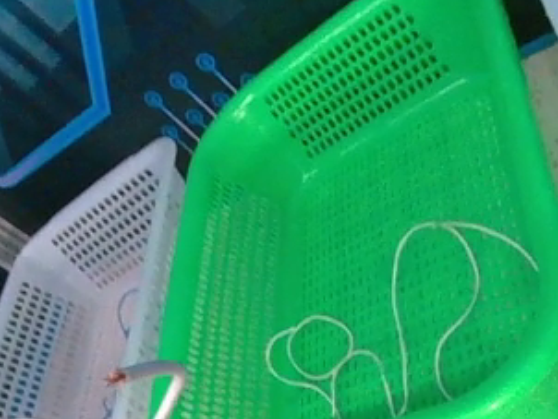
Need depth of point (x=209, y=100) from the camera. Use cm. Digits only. 69.4
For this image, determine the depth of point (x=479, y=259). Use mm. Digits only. 474
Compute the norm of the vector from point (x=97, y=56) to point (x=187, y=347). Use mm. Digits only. 322
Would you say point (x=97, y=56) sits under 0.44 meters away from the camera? No.
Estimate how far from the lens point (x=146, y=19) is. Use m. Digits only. 0.637
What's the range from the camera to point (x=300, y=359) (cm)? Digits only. 52.6
